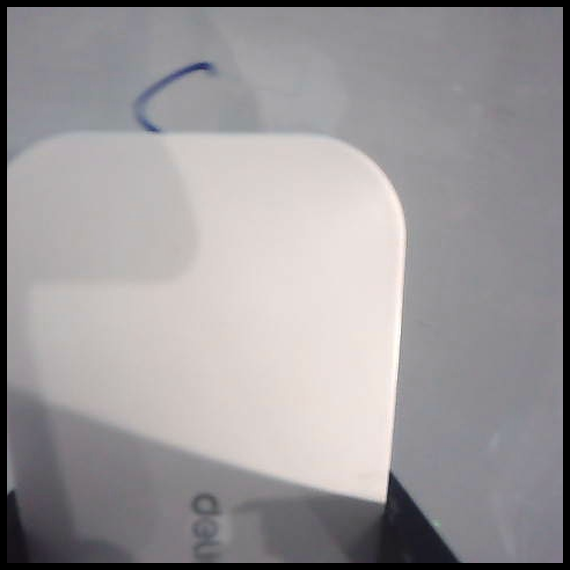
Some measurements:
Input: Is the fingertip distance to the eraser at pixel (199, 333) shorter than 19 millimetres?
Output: no
